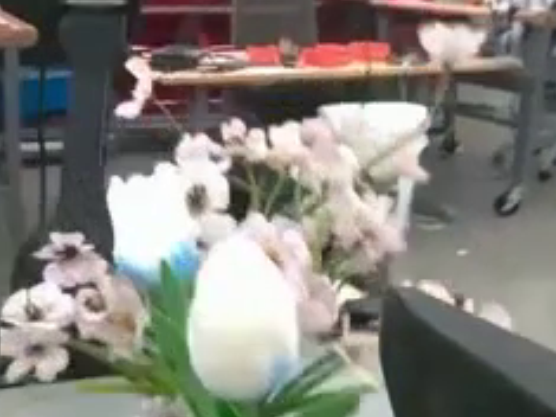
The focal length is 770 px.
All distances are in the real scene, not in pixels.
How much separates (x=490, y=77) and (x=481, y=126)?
3.195 ft

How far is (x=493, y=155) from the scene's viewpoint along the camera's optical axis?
15.397 ft

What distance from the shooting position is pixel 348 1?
436.4 cm

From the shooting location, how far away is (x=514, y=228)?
3729 mm

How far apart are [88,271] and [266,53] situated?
326.5cm

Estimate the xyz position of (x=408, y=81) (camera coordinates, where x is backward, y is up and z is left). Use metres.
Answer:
(-3.599, 0.571, -0.557)

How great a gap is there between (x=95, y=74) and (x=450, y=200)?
3.457 metres

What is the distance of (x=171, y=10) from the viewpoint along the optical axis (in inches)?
161.97

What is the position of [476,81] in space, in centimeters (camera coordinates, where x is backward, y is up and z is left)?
(-378.1, 59.2, -88.8)

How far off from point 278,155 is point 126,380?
0.124 metres

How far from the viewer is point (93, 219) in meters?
0.693

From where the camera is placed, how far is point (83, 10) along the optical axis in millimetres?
727

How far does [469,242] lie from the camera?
3.538 metres

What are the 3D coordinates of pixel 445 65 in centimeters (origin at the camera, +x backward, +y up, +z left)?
(-364.1, 64.8, -72.7)

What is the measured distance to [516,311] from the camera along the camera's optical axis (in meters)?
2.951

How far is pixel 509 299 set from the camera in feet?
10.008
